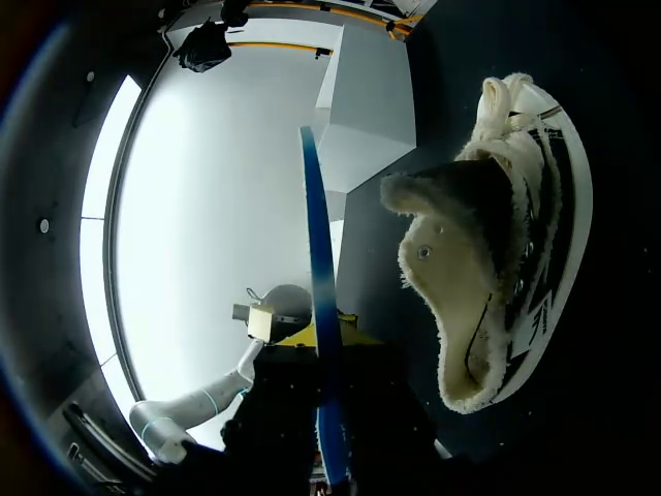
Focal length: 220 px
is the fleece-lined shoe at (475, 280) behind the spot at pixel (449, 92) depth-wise no
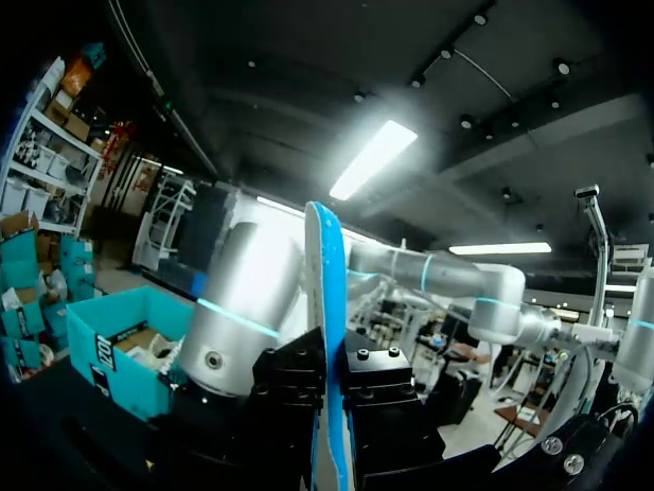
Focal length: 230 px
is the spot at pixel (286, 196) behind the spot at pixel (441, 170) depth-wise yes
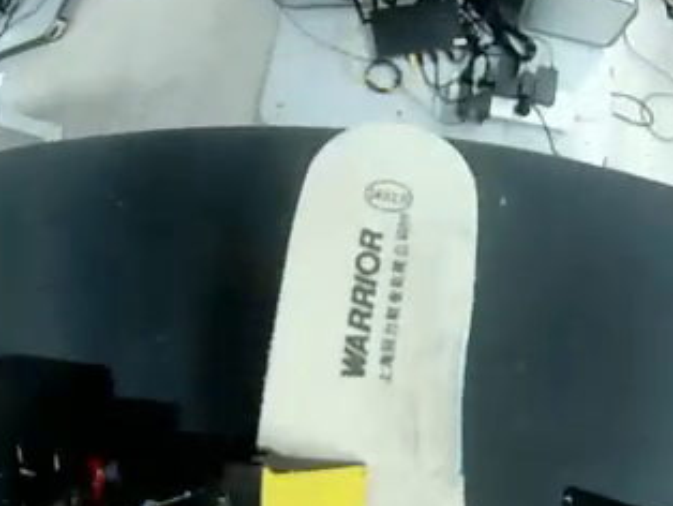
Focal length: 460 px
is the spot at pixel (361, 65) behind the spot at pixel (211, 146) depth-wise yes
